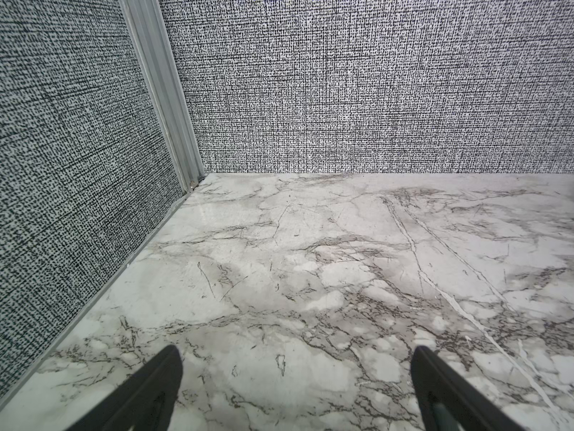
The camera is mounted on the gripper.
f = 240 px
[INFO] camera range gap the point at [305, 188] over the point at [150, 293]: 6 inches.
[INFO] the point at [342, 408] depth (from camera): 7 inches.
[INFO] distance camera to the point at [181, 80]: 19 inches.
[INFO] the point at [325, 97] depth estimate: 18 inches.
[INFO] the point at [279, 112] depth from viewpoint: 19 inches.
[INFO] range to the point at [551, 132]: 16 inches.
